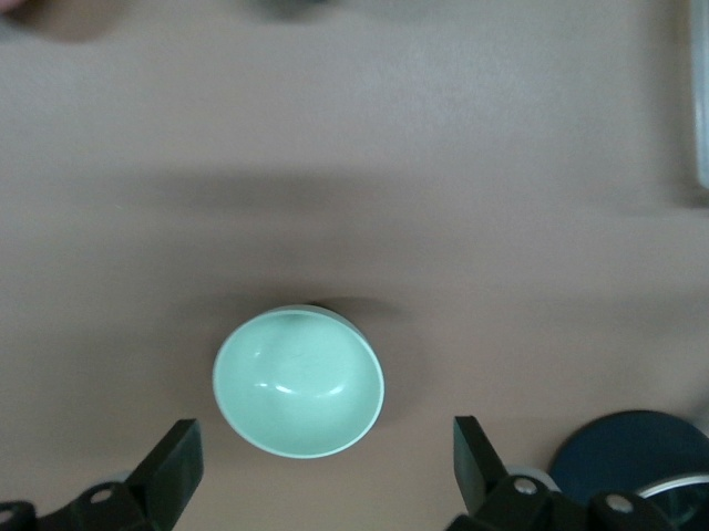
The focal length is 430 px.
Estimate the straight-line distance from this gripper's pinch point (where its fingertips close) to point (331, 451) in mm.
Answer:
209

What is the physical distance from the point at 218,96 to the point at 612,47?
0.941 feet

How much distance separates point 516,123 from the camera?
31.8cm

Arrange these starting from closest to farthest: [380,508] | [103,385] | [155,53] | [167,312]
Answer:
[155,53] → [167,312] → [103,385] → [380,508]

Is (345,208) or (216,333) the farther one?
(216,333)

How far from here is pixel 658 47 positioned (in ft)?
0.983

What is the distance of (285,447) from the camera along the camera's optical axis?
36.4 cm

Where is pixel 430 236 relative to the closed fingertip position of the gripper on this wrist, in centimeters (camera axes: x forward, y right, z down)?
(18.2, 7.0, -8.5)

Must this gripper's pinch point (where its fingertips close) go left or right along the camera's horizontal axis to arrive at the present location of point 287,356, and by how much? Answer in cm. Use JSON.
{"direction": "left", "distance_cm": 5.1}

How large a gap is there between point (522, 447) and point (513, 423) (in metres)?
0.029

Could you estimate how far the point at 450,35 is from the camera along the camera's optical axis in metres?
0.303

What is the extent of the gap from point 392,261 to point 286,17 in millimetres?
198

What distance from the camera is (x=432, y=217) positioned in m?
0.342

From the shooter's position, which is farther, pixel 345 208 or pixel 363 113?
pixel 345 208

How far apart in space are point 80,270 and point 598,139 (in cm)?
43.4

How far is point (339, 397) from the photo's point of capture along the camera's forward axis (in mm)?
378

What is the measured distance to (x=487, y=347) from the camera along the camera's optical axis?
0.373 meters

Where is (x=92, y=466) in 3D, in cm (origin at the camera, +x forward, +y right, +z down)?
(42.9, -26.7, 20.1)

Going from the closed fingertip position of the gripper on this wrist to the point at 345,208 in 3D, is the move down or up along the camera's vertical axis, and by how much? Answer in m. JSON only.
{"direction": "up", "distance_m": 0.107}

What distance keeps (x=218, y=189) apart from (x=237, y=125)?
0.052 metres

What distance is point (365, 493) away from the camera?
42.7cm

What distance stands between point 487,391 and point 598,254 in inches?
5.91

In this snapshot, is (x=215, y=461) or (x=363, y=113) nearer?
(x=363, y=113)

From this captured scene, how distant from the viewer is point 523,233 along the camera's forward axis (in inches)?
13.48

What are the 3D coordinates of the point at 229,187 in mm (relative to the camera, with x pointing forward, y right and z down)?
(341, -101, -64)

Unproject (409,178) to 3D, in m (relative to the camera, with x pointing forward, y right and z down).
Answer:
(0.333, 0.040, -0.069)

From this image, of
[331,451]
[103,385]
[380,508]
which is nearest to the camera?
[331,451]
